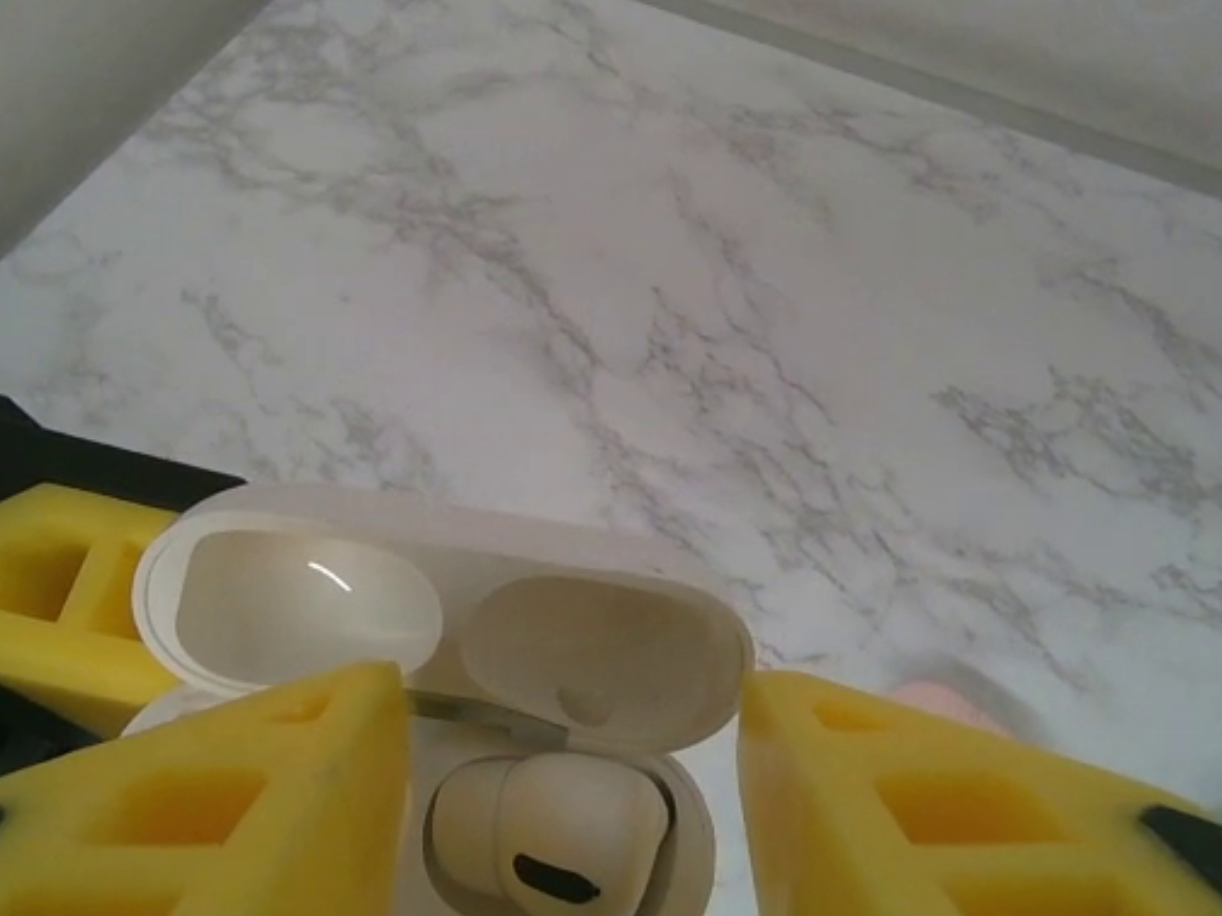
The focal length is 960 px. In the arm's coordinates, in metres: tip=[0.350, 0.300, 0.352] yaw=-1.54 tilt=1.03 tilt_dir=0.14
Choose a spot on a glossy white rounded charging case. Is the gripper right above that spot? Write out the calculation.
Glossy white rounded charging case: pixel (606, 657)
Where the gripper would land: (574, 709)
Gap right in the image: about 0.003 m
Gap up in the image: about 0.005 m
Image right, in the arm's axes = (cos(yaw), sin(yaw)) = (cos(-1.54), sin(-1.54)) = (0.031, -1.000)
Image up, in the arm's axes = (-sin(yaw), cos(yaw)) = (1.000, 0.031)
Move = gap right * image right + gap up * image up = 0.003 * (0.031, -1.000) + 0.005 * (1.000, 0.031) = (0.005, -0.003) m
Target = tip + move = (0.350, 0.300) + (0.005, -0.003) = (0.355, 0.297) m
Length of the move = sqrt(0.005^2 + (-0.003)^2) = 0.006 m
Lined up (within 0.02 m)? 0.006 < 0.02, so yes
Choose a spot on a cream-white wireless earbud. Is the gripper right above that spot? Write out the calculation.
Cream-white wireless earbud: pixel (533, 834)
Where the gripper would land: (574, 709)
Gap right in the image: about -0.003 m
Gap up in the image: about -0.011 m
Image right, in the arm's axes = (cos(yaw), sin(yaw)) = (cos(-1.54), sin(-1.54)) = (0.031, -1.000)
Image up, in the arm's axes = (-sin(yaw), cos(yaw)) = (1.000, 0.031)
Move = gap right * image right + gap up * image up = -0.003 * (0.031, -1.000) + (-0.011) * (1.000, 0.031) = (-0.011, 0.003) m
Target = tip + move = (0.350, 0.300) + (-0.011, 0.003) = (0.339, 0.303) m
Length of the move = sqrt((-0.011)^2 + 0.003^2) = 0.011 m
Lined up (within 0.02 m)? 0.011 < 0.02, so yes
